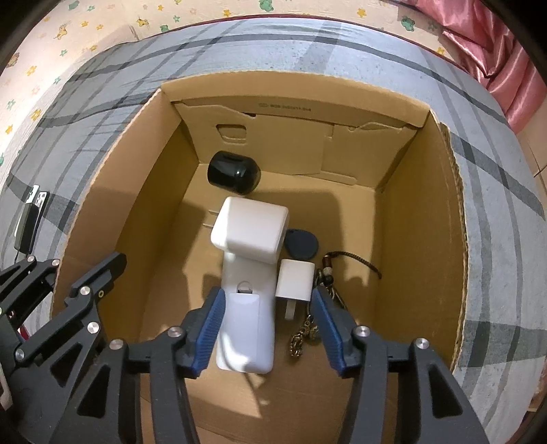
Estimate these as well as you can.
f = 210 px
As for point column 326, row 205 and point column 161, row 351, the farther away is point column 326, row 205.
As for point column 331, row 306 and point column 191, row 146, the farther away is point column 191, row 146.
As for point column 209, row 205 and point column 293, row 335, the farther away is point column 209, row 205.
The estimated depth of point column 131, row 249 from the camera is 15 cm.
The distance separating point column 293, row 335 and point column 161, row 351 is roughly 11 cm.
